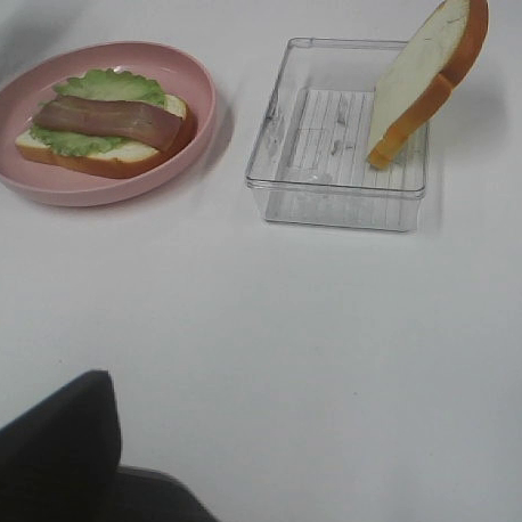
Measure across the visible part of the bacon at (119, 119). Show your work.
Actual span ≈ 11.9 cm
Edge pixels: (45, 105), (177, 131)
Span in pixels = √((177 − 45)² + (131 − 105)²) = 135 px
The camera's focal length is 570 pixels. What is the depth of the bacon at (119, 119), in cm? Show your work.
Depth = focal length × actual span / span in pixels = 570 × 11.9 / 135 = 50.2 cm
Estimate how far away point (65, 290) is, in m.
0.418
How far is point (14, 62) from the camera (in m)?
0.607
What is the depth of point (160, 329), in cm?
39.3
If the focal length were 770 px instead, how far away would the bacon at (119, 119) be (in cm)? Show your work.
Depth = focal length × actual span / span in pixels = 770 × 11.9 / 135 = 67.9 cm
